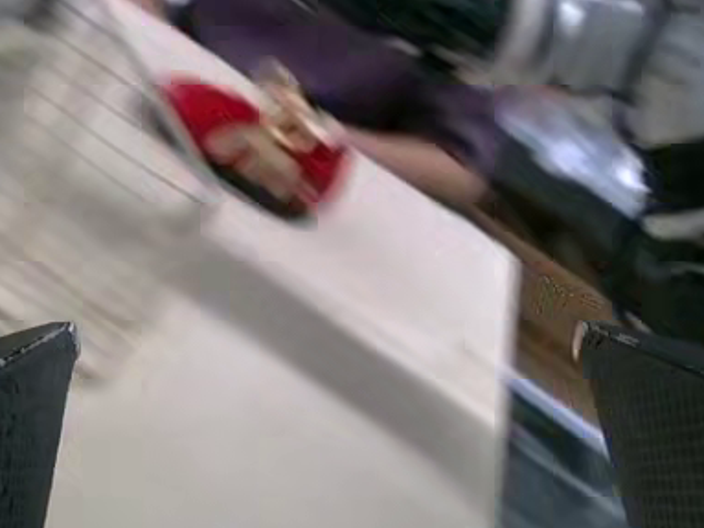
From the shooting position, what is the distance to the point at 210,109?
1.596ft

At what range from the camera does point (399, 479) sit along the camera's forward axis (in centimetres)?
36.3

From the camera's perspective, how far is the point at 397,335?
1.572 feet

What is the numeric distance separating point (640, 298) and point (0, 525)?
373 mm

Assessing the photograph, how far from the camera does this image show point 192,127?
0.476 m

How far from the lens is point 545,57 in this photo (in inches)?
14.07

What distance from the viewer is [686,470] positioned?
80mm

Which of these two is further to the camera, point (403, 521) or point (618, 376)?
point (403, 521)

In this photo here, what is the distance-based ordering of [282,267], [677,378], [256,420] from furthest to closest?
[282,267], [256,420], [677,378]

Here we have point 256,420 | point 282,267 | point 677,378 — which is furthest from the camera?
point 282,267

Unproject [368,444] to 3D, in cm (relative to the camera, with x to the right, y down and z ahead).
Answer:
(0.8, 9.1, 36.9)

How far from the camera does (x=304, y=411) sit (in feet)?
1.180

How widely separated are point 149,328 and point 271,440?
0.077 metres

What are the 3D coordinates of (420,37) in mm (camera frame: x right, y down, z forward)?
(30, -102, 339)

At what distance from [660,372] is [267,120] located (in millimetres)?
429

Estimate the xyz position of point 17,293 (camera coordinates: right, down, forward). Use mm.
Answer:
(-142, 12, 296)

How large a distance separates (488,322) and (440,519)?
0.244 meters

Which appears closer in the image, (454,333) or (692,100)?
(692,100)

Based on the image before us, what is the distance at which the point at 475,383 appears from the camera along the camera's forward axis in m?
0.488

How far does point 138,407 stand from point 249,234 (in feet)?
0.630

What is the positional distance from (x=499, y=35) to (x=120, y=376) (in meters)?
0.227

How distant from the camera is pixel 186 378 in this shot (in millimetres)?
326

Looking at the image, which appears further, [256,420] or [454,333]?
[454,333]
